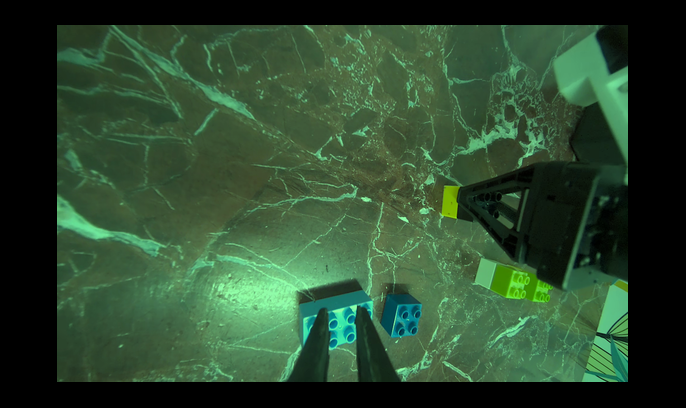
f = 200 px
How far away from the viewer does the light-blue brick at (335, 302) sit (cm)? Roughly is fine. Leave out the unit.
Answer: 18
